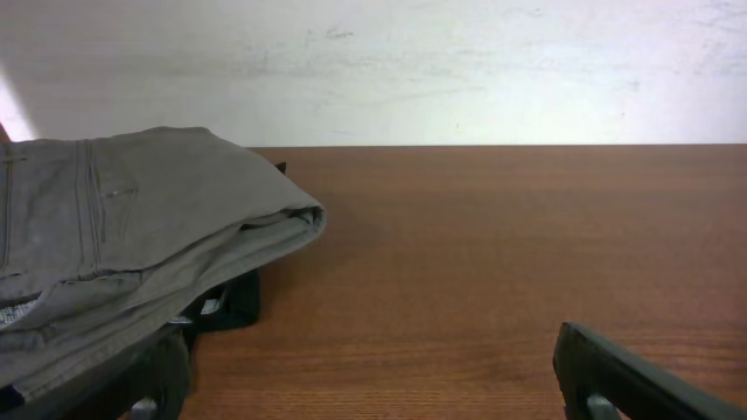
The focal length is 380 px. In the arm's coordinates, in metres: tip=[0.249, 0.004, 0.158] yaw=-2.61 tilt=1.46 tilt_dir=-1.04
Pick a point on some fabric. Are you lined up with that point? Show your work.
Fabric: at (146, 214)
Going straight down, the gripper lands: below the picture
Gap right in the picture: about -0.184 m
Gap up in the picture: about 0.195 m
Picture right, in the arm's axes = (cos(yaw), sin(yaw)) = (cos(-2.61), sin(-2.61)) = (-0.862, -0.507)
Picture up, in the arm's axes = (-sin(yaw), cos(yaw)) = (0.507, -0.862)
Move = gap right * picture right + gap up * picture up = -0.184 * (-0.862, -0.507) + 0.195 * (0.507, -0.862) = (0.257, -0.075) m
New position = tip + move = (0.249, 0.004) + (0.257, -0.075) = (0.506, -0.071) m
Length of the move = sqrt(0.257^2 + (-0.075)^2) = 0.268 m
Lined up (within 0.02 m)? 0.268 >= 0.02, so no
